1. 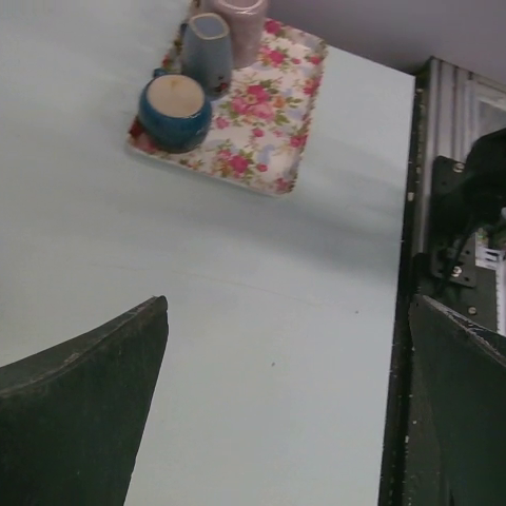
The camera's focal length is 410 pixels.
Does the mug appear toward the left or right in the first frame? left
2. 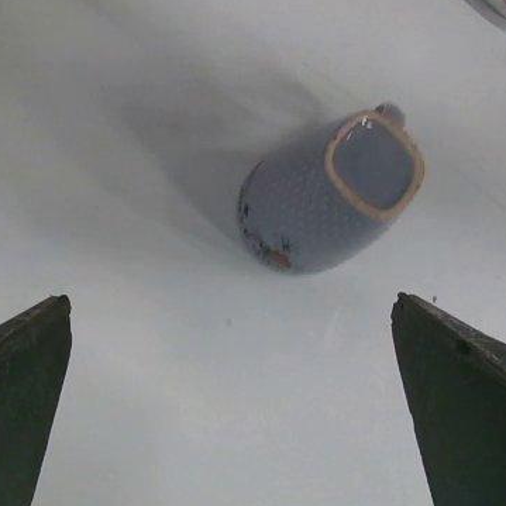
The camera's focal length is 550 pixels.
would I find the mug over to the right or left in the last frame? right
